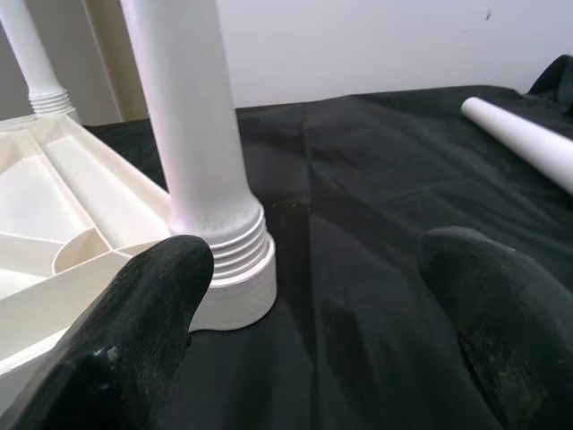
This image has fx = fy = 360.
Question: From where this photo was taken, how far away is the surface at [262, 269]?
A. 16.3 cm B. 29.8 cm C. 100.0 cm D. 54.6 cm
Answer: A.

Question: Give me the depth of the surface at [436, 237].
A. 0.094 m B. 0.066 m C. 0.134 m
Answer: A.

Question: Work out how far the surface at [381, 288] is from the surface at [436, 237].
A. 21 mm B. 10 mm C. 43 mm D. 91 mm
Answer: D.

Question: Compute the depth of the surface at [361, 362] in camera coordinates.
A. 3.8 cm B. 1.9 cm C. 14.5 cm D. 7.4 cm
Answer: C.

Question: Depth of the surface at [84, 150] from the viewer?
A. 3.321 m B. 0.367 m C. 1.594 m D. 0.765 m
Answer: B.

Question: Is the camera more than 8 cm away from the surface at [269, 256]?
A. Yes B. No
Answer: A.

